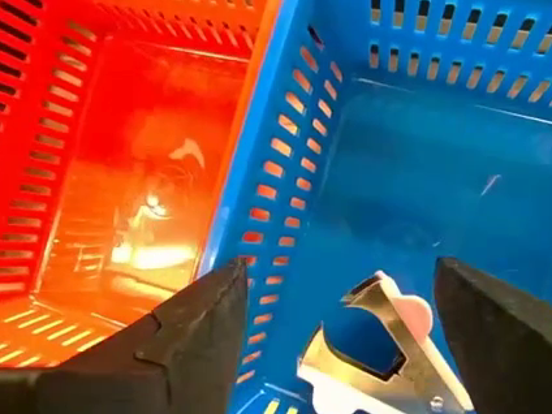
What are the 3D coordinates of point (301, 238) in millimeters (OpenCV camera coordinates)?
(10, 12, 159)

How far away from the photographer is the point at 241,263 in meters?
0.104

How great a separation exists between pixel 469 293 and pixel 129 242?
0.464 feet

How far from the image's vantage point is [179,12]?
16.1 centimetres

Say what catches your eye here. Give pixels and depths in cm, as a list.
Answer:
- staple remover (414, 372): 13.1 cm

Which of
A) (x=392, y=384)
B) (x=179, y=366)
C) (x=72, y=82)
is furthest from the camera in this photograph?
(x=72, y=82)

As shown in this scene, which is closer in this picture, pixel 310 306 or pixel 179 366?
pixel 179 366

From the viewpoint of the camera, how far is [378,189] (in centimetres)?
15.5

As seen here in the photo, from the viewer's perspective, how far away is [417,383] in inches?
5.19

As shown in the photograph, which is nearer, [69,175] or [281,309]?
[281,309]

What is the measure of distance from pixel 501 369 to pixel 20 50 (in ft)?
0.619

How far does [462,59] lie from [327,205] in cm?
6.8

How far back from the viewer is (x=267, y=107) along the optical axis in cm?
11.3

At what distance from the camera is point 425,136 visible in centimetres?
15.1

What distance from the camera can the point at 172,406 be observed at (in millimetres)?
63

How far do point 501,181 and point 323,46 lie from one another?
0.077 m

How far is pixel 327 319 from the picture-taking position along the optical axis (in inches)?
6.08

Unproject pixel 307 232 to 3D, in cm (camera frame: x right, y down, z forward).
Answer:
(1.2, 1.0, 16.0)
